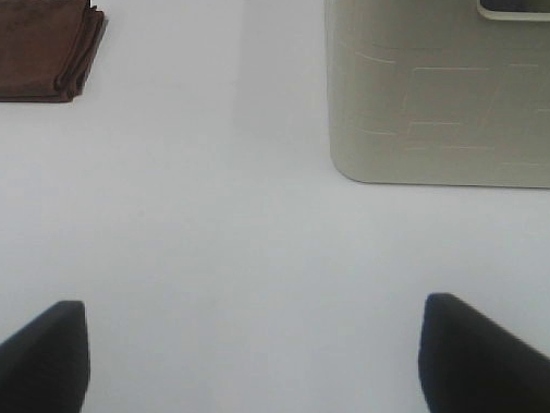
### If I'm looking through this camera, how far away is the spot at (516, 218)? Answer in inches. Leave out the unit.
17.6

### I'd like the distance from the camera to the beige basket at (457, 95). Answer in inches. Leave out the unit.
14.7

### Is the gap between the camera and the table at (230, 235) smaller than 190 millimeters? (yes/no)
no

